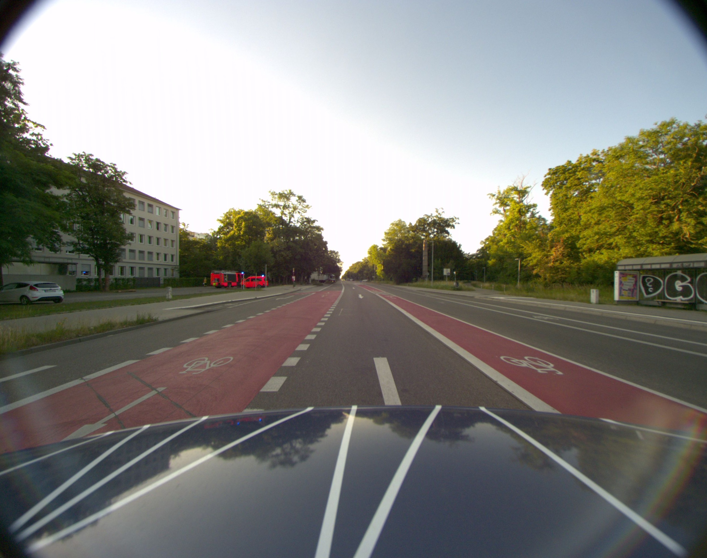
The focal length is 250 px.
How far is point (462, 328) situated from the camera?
8.39 m

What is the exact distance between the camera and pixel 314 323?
31.0 ft

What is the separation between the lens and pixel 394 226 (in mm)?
76732

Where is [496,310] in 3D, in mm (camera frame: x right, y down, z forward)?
(7932, 1608, 13886)

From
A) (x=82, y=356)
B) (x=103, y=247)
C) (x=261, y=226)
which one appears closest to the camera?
(x=82, y=356)

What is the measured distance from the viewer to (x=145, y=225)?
48972mm

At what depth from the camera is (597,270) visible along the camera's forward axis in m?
25.0

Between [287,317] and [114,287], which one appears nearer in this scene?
[287,317]

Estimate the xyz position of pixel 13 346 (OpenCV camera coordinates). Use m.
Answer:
(-7.92, 1.51, 5.76)

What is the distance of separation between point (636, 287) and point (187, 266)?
65.3m

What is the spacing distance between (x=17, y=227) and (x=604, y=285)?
139ft

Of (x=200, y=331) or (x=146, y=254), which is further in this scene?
(x=146, y=254)

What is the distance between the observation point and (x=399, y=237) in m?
72.6

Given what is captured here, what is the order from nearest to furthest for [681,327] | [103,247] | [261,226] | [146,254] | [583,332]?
[583,332] < [681,327] < [103,247] < [146,254] < [261,226]

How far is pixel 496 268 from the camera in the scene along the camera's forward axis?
2394 inches

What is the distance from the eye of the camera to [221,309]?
15180mm

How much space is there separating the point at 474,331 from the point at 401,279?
59.0 meters

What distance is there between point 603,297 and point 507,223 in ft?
102

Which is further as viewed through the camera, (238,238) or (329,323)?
(238,238)

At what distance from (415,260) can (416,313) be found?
54564 millimetres

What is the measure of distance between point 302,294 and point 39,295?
17.8m

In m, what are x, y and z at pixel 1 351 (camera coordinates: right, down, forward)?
(-7.74, 1.52, 5.45)

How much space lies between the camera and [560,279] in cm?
2999
